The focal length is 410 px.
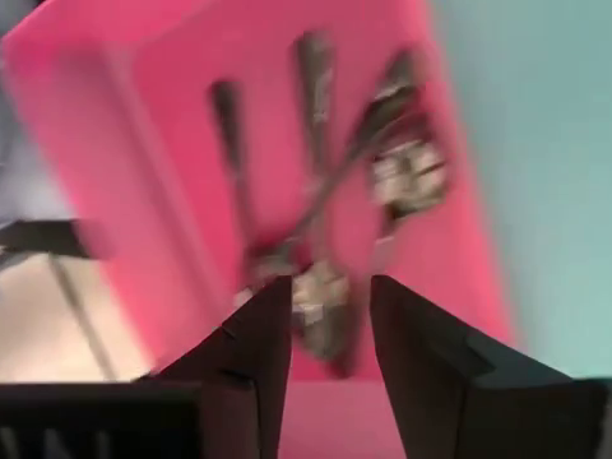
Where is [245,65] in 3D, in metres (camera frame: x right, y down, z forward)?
(-0.031, -0.082, 0.209)

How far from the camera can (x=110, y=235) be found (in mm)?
216

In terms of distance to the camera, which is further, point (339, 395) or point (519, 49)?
point (339, 395)

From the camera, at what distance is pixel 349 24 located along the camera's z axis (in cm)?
18.0

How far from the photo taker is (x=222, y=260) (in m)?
0.27

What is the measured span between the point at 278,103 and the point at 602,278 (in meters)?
0.17

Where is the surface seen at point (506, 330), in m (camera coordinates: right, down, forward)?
(0.099, 0.050, 0.204)

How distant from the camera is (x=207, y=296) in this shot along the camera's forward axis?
0.27 m

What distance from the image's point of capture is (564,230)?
177 millimetres

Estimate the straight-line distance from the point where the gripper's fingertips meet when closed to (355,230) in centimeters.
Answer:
11.1

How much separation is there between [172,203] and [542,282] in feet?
0.68

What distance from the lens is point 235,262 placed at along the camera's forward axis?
265mm

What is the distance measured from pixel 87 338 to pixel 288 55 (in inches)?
34.69

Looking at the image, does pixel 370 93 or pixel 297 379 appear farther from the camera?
pixel 297 379

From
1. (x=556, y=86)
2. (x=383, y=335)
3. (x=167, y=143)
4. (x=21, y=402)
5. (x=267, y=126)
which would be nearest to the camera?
(x=21, y=402)

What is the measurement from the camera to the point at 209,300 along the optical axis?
27.1 cm

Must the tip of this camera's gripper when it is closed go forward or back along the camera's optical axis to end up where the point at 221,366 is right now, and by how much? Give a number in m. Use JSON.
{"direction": "back", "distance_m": 0.048}

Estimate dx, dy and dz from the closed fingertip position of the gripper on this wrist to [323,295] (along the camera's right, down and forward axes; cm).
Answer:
(0.0, 1.8, 12.2)

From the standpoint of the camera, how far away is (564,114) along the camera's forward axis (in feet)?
0.53

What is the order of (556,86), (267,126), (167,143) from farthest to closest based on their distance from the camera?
1. (167,143)
2. (267,126)
3. (556,86)

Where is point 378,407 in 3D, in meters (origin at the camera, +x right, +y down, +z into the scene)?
(0.043, 0.106, 0.248)

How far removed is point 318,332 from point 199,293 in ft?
0.27

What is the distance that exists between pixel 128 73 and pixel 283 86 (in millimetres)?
99

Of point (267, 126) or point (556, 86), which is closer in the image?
point (556, 86)

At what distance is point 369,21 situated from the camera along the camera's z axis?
0.18 m

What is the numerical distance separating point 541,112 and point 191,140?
177 millimetres

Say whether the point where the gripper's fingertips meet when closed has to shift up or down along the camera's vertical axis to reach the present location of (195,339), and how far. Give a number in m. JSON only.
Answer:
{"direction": "down", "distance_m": 0.049}
